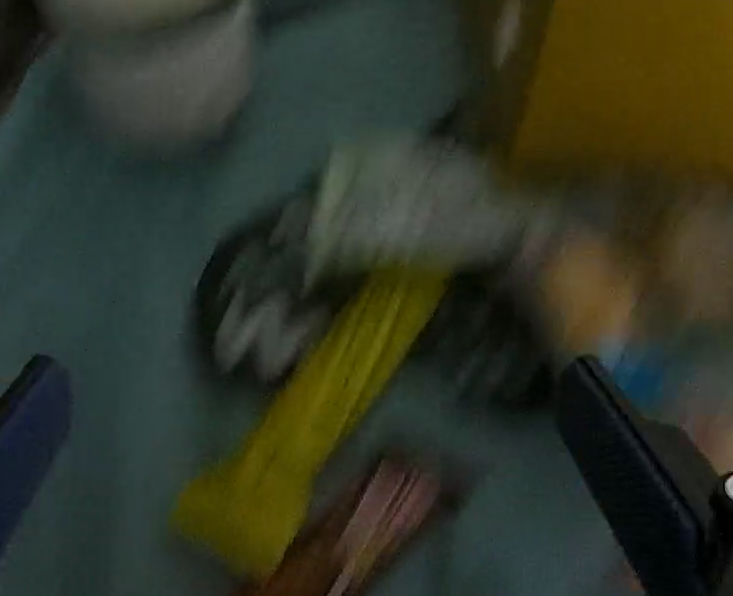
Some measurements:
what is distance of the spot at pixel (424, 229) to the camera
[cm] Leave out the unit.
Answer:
20.4
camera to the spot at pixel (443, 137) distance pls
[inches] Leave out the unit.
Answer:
10.8
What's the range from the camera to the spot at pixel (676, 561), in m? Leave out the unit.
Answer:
0.072
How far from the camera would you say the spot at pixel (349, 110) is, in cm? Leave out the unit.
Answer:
28.2
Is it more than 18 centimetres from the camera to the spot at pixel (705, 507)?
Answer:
No.
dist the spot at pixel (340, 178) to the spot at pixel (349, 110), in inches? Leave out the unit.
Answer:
2.7
